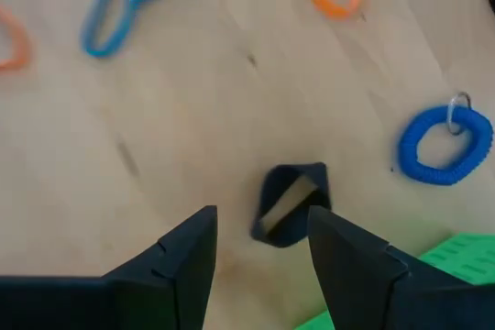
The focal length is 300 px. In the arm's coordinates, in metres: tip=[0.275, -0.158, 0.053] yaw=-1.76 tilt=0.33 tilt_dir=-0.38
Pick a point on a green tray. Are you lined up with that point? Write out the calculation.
Green tray: pixel (481, 258)
Where the gripper would land: (245, 198)
Offset right in the picture ~ 0.115 m
Offset up in the picture ~ -0.028 m
Picture right, in the arm's axes = (cos(yaw), sin(yaw)) = (cos(-1.76), sin(-1.76)) = (-0.188, -0.982)
Picture up, in the arm's axes = (-sin(yaw), cos(yaw)) = (0.982, -0.188)
Move = offset right * picture right + offset up * picture up = 0.115 * (-0.188, -0.982) + (-0.028) * (0.982, -0.188) = (-0.049, -0.108) m
New position = tip + move = (0.275, -0.158) + (-0.049, -0.108) = (0.226, -0.266) m
Length of the move = sqrt((-0.049)**2 + (-0.108)**2) = 0.119 m
Lined up (within 0.02 m)? 0.119 >= 0.02, so no
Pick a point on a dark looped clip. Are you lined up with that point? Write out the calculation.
Dark looped clip: pixel (288, 232)
Where the gripper would land: (245, 198)
Offset right in the picture ~ 0.022 m
Offset up in the picture ~ -0.017 m
Picture right, in the arm's axes = (cos(yaw), sin(yaw)) = (cos(-1.76), sin(-1.76)) = (-0.188, -0.982)
Picture up, in the arm's axes = (-sin(yaw), cos(yaw)) = (0.982, -0.188)
Move = offset right * picture right + offset up * picture up = 0.022 * (-0.188, -0.982) + (-0.017) * (0.982, -0.188) = (-0.021, -0.018) m
New position = tip + move = (0.275, -0.158) + (-0.021, -0.018) = (0.254, -0.176) m
Length of the move = sqrt((-0.021)**2 + (-0.018)**2) = 0.028 m
Lined up (within 0.02 m)? 0.028 >= 0.02, so no
